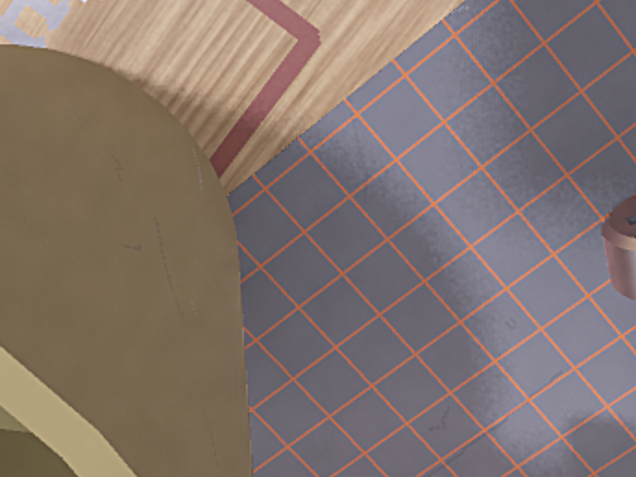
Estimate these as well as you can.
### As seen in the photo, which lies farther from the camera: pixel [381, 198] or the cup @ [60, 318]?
pixel [381, 198]

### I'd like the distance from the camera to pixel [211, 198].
approx. 5.7 inches

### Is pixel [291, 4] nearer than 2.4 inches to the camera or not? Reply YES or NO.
NO

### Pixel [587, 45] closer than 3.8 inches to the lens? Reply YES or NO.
NO

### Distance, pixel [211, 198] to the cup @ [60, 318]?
approx. 2.9 inches

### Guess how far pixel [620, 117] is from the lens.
approx. 6.1 inches

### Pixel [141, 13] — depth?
approx. 6.0 inches

